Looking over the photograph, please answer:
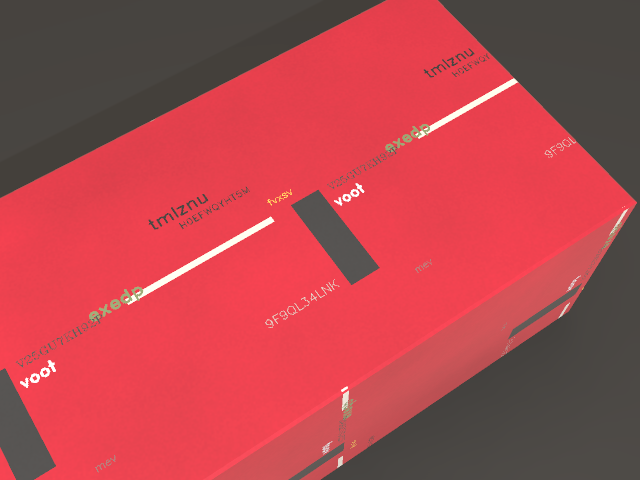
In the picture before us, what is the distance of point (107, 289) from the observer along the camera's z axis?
7.87 inches

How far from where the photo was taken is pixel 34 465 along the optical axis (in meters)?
0.18

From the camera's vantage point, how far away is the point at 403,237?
0.21 metres

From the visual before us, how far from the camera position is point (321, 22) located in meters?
0.33

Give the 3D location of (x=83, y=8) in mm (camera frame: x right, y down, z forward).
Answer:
(-91, -89, 332)

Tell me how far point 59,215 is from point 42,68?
0.423 ft

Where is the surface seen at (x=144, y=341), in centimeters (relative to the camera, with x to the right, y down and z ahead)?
(-4.0, 2.3, 19.4)

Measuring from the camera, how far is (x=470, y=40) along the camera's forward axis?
0.773 ft

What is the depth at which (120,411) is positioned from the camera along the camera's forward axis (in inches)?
7.32

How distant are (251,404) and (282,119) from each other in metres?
0.08

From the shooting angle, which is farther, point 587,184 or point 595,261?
point 595,261

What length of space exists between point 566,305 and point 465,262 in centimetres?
7.2

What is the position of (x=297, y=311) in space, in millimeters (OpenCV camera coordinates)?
(-5, 16, 197)

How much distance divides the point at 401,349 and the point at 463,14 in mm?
181

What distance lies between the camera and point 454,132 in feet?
0.72

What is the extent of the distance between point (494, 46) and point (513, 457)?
15.5 cm

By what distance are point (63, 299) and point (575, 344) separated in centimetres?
15.5

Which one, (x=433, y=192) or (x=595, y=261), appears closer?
(x=433, y=192)

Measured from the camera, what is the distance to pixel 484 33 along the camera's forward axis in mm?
326

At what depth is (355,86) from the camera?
228 millimetres
